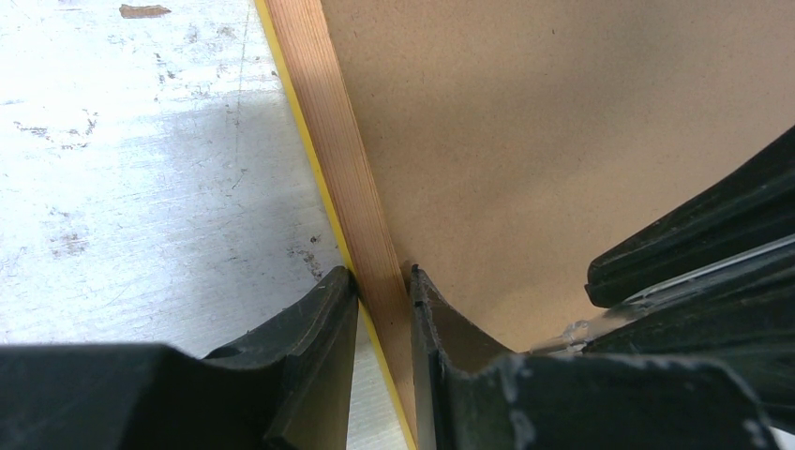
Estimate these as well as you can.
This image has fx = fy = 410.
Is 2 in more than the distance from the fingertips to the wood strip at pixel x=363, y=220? yep
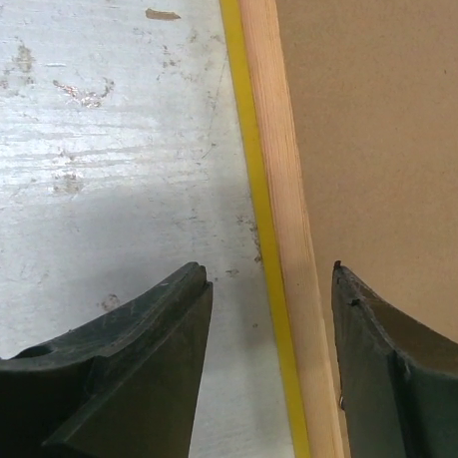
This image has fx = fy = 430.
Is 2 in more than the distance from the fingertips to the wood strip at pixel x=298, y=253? yep
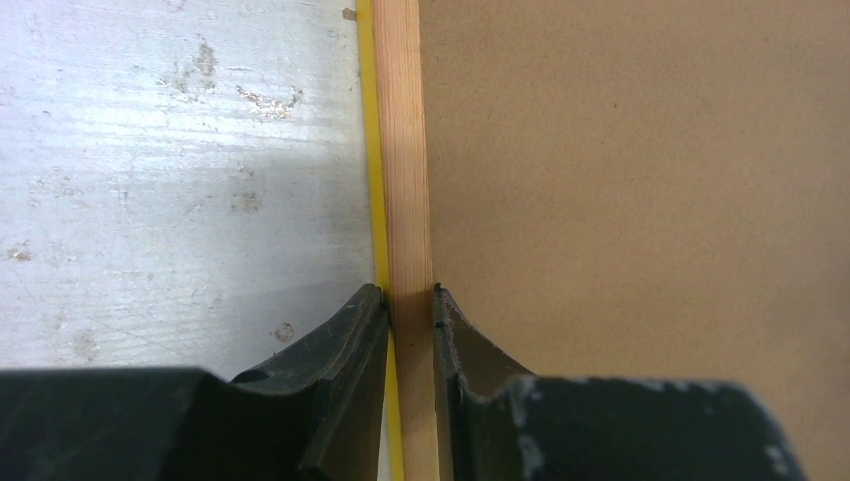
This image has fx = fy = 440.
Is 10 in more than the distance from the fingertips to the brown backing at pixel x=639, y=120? yep
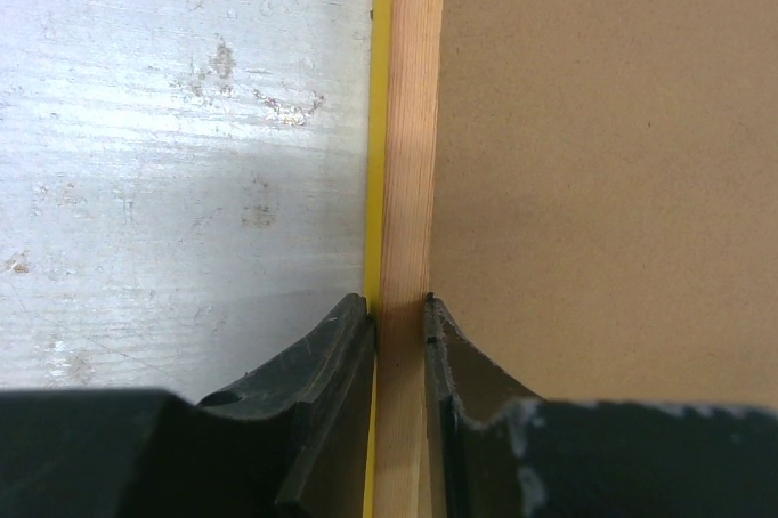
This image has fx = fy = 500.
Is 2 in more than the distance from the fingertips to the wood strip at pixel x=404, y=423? yep
